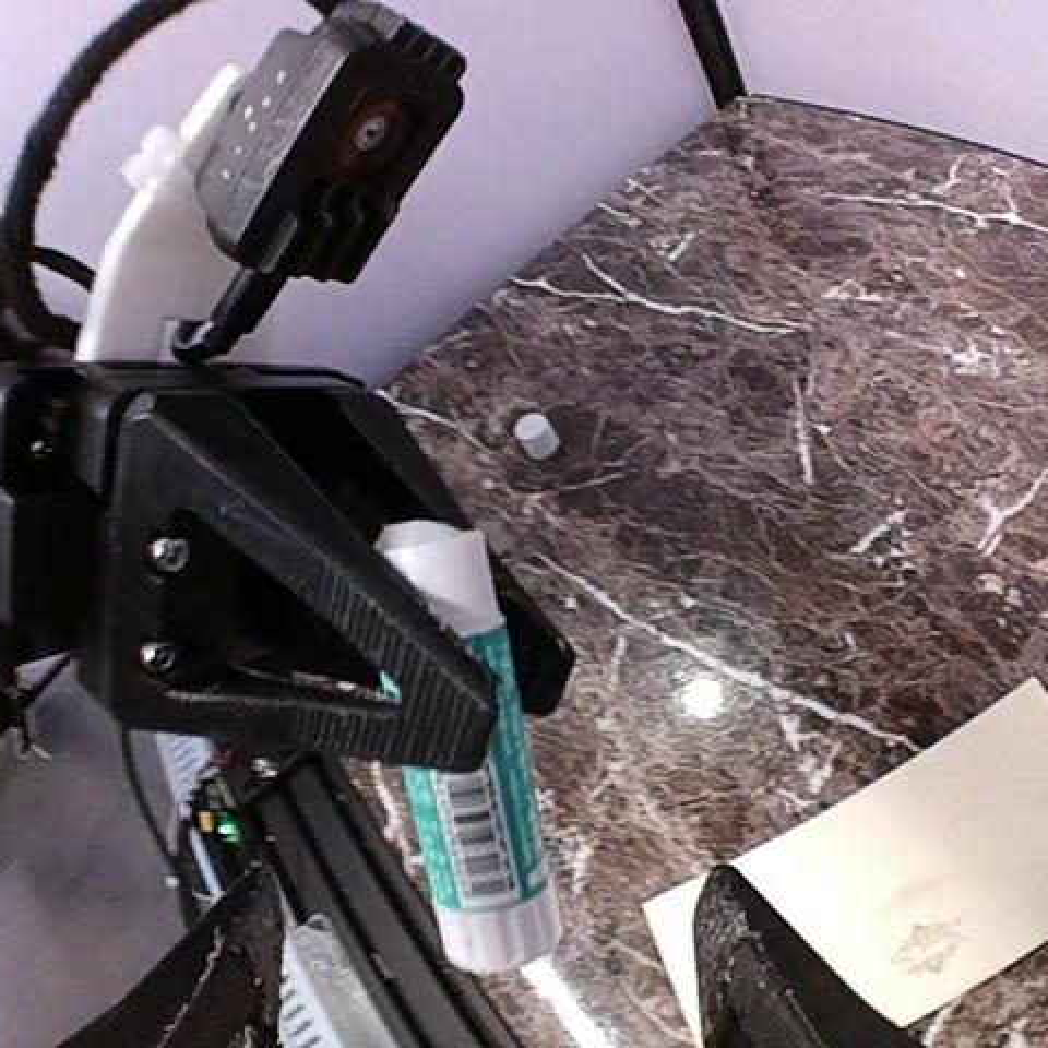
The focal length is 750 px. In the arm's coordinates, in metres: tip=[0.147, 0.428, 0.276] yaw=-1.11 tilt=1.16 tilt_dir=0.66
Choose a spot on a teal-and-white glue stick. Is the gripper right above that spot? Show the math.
Teal-and-white glue stick: at (474, 817)
Going straight down, the gripper lands at: (737, 971)
Gap right in the image ≈ -0.010 m
Gap up in the image ≈ 0.018 m
Image right, in the arm's axes = (cos(yaw), sin(yaw)) = (cos(-1.11), sin(-1.11)) = (0.445, -0.896)
Image up, in the arm's axes = (-sin(yaw), cos(yaw)) = (0.896, 0.445)
Move = gap right × image right + gap up × image up = -0.010 × (0.445, -0.896) + 0.018 × (0.896, 0.445) = (0.012, 0.017) m
Goal = tip + move = (0.147, 0.428) + (0.012, 0.017) = (0.159, 0.445) m
Distance to move = √(0.012² + 0.017²) = 0.021 m
Lined up (within 0.02 m)? 0.021 ≥ 0.02, so no
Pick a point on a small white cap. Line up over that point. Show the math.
Small white cap: at (533, 431)
Going straight down, the gripper lands at: (737, 971)
Gap right in the image ≈ -0.079 m
Gap up in the image ≈ 0.346 m
Image right, in the arm's axes = (cos(yaw), sin(yaw)) = (cos(-1.11), sin(-1.11)) = (0.445, -0.896)
Image up, in the arm's axes = (-sin(yaw), cos(yaw)) = (0.896, 0.445)
Move = gap right × image right + gap up × image up = -0.079 × (0.445, -0.896) + 0.346 × (0.896, 0.445) = (0.275, 0.225) m
Goal = tip + move = (0.147, 0.428) + (0.275, 0.225) = (0.422, 0.653) m
Distance to move = √(0.275² + 0.225²) = 0.355 m
Already lined up (within 0.02 m)? 0.355 ≥ 0.02, so no
